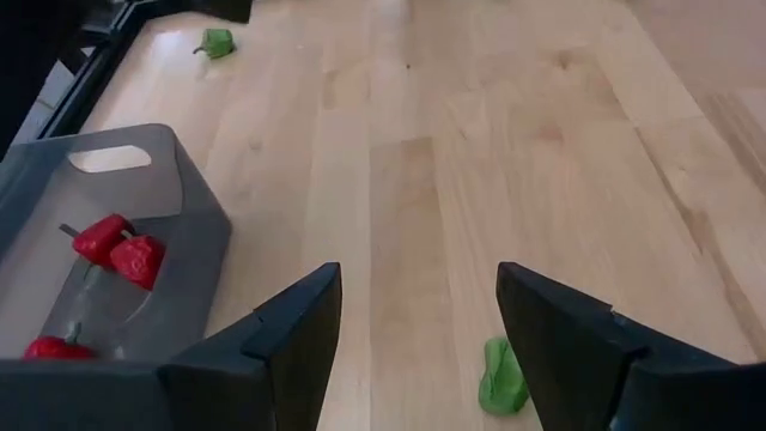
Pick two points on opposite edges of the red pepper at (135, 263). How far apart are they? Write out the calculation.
Actual size ≈ 3.0 cm
Endpoints: (127, 278), (150, 237)
Apparent size = √((150 - 127)² + (278 - 237)²) = 47 px
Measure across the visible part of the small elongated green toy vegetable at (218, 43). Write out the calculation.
Actual size ≈ 3.3 cm
Endpoints: (201, 43), (233, 43)
Apparent size = 233 - 201 = 32 px
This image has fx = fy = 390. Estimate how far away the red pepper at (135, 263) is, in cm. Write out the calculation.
Distance = focal length × actual size / apparent size = 390 × 3.0 / 47 = 24.9 cm
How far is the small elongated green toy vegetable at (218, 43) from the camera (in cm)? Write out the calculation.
Distance = focal length × actual size / apparent size = 390 × 3.3 / 32 = 40.2 cm
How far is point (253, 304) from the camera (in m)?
0.244
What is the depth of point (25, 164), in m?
0.250
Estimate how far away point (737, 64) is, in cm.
28.2
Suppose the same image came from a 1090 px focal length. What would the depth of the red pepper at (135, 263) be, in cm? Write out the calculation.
Distance = focal length × actual size / apparent size = 1090 × 3.0 / 47 = 69.6 cm
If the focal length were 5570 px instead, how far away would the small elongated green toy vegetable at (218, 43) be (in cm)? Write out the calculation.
Distance = focal length × actual size / apparent size = 5570 × 3.3 / 32 = 574.4 cm
